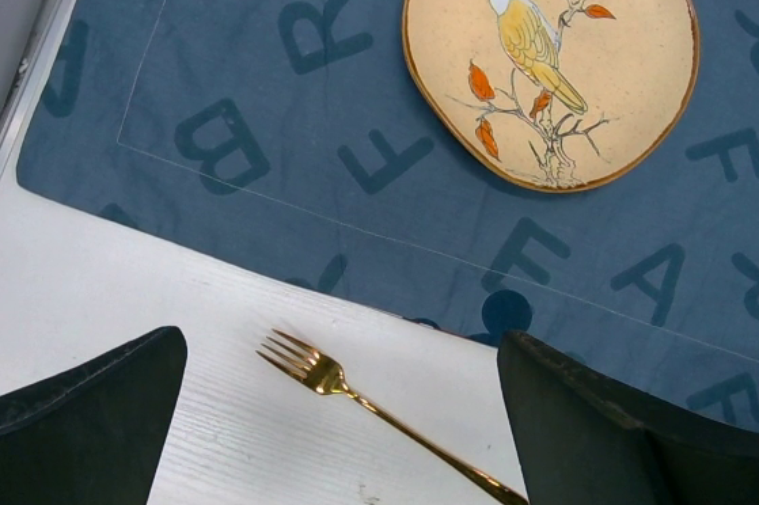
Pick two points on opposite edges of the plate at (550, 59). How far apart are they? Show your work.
True span ≈ 19.6 cm
Edges: (409, 68), (697, 68)
Span in pixels = 697 − 409 = 288 px
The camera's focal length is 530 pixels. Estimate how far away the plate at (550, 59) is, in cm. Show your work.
Distance = focal length × true span / span in pixels = 530 × 19.6 / 288 = 36.1 cm
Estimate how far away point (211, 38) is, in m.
0.335
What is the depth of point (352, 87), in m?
0.345
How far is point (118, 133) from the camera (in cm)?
32.8
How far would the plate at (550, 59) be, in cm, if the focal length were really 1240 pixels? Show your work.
Distance = focal length × true span / span in pixels = 1240 × 19.6 / 288 = 84.4 cm
